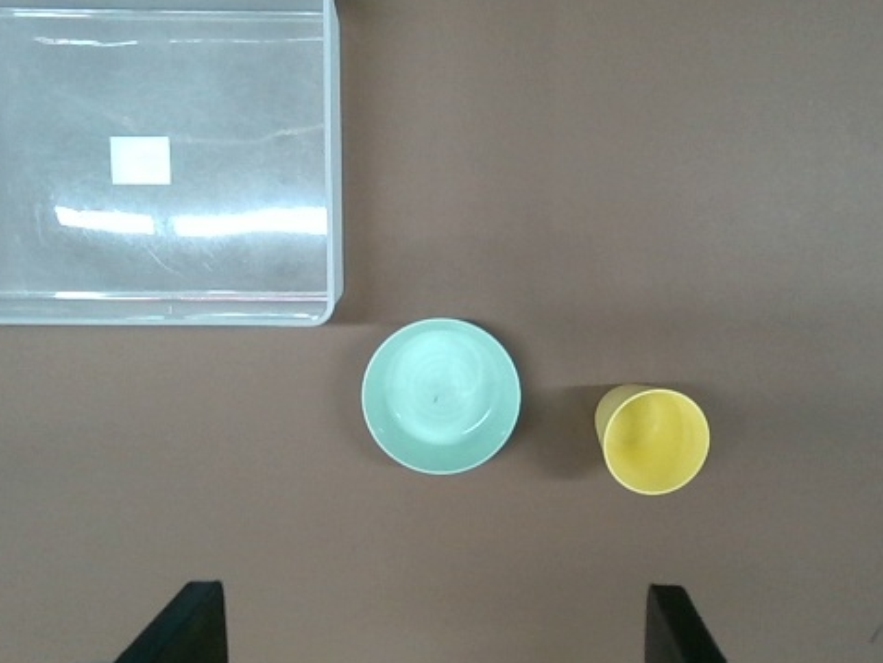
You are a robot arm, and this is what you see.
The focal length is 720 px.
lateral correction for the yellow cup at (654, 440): Right
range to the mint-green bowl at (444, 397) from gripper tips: 41.9 cm
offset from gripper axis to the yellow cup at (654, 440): 14.9 cm right, 4.0 cm down
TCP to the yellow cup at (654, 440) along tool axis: 40.6 cm
